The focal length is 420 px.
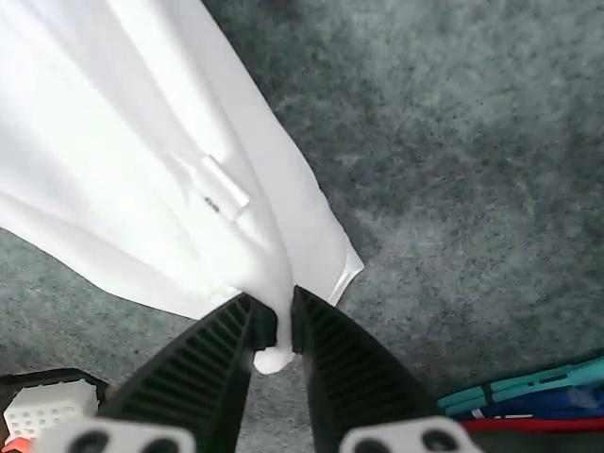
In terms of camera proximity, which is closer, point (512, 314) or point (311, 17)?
point (311, 17)

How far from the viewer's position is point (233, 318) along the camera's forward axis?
0.371ft

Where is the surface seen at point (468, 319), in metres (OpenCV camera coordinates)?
(0.071, 0.042, 0.194)

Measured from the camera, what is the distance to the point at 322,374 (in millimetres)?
95

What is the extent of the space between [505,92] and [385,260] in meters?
0.078

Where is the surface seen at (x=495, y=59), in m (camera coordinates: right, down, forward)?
(0.059, -0.053, 0.136)

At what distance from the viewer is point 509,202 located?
162mm

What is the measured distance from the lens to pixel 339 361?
98 millimetres

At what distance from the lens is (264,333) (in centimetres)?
12.0

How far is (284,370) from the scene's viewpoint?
22.7cm

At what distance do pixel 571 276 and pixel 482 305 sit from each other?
37mm

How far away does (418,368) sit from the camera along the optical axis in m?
0.215

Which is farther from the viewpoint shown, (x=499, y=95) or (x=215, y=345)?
(x=499, y=95)

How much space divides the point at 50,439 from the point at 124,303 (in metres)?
0.155

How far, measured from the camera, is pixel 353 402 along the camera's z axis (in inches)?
3.36

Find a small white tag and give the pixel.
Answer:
[224, 193]

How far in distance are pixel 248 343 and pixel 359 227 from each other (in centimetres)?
8.0

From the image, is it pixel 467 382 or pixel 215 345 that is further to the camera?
pixel 467 382
